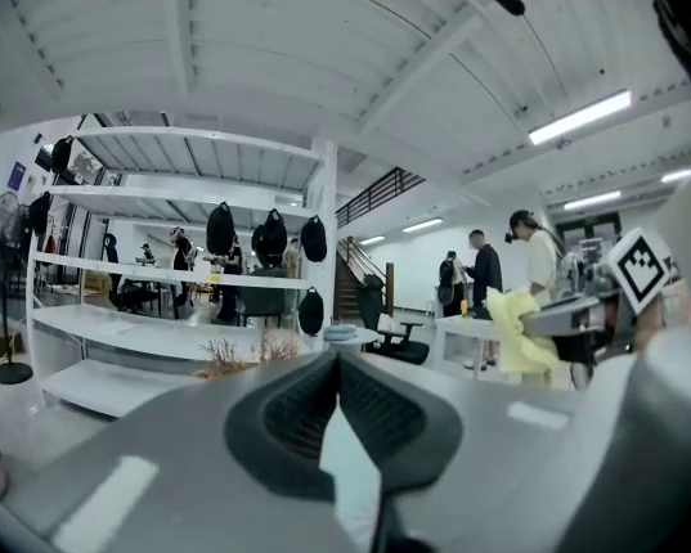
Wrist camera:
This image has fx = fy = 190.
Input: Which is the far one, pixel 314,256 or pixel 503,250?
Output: Pixel 503,250
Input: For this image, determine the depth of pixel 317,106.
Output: 162 centimetres
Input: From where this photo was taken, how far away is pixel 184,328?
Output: 107 centimetres
